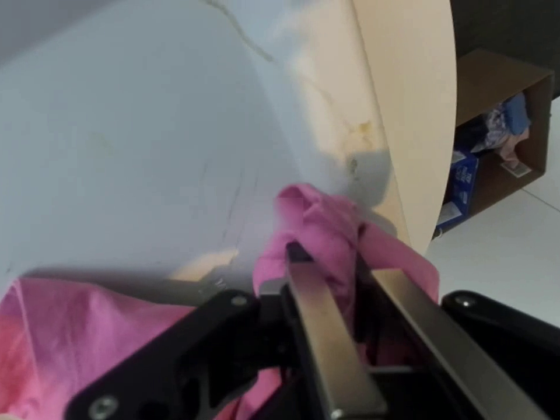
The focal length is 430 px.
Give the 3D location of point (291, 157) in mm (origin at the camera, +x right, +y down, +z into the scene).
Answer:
(5, -24, 196)

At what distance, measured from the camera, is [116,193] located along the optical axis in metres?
0.169

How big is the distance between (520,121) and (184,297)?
4.195ft

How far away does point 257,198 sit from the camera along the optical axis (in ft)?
0.652

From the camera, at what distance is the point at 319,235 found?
0.501 ft

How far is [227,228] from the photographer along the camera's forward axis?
200mm

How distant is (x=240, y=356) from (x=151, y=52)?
0.107m

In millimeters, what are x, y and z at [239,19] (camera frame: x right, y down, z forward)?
(-15, -69, 155)

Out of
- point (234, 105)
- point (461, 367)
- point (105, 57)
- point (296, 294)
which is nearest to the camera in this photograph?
point (461, 367)

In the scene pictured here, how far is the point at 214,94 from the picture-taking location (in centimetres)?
16.6

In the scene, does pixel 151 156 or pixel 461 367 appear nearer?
pixel 461 367

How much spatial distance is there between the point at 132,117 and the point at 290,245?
0.252 feet

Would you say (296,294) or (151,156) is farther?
(151,156)

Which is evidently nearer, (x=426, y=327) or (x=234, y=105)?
(x=426, y=327)

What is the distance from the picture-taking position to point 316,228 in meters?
0.155

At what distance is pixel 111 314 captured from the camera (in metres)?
0.172

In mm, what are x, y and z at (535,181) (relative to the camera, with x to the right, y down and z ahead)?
(743, -82, 1313)

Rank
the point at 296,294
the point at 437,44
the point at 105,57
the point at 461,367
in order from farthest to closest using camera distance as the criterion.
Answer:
1. the point at 437,44
2. the point at 105,57
3. the point at 296,294
4. the point at 461,367

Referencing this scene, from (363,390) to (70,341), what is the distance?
137mm

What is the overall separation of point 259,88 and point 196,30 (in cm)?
3.4

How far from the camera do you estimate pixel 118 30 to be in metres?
0.141

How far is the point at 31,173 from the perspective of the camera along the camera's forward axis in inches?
5.98

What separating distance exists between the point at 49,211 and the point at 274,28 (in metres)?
0.111
